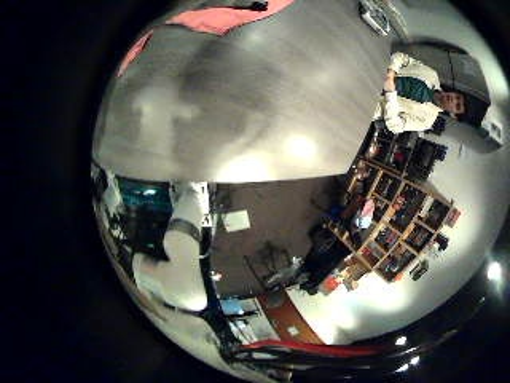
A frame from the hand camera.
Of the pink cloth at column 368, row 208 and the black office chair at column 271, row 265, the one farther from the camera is the black office chair.
